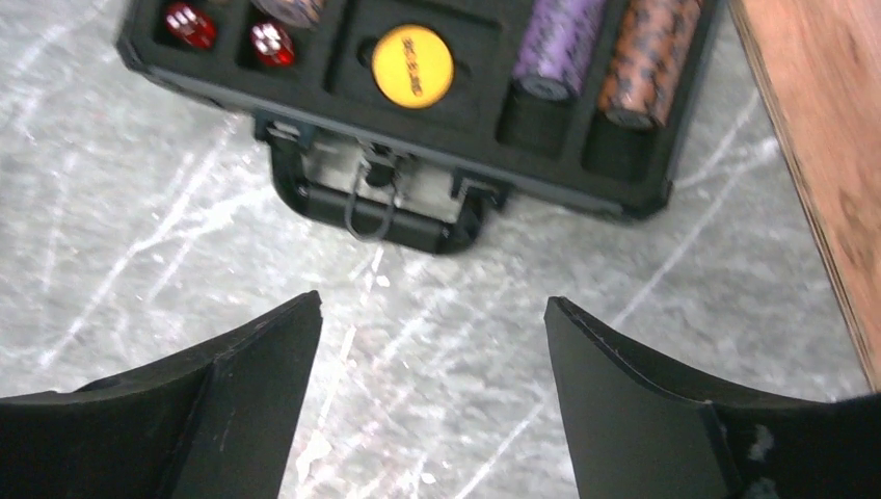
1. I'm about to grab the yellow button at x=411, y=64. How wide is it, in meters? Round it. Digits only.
0.05
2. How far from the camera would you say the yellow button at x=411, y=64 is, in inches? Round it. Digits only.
11
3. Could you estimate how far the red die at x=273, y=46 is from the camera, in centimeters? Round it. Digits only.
26
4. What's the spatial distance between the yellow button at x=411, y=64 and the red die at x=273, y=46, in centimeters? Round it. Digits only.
8
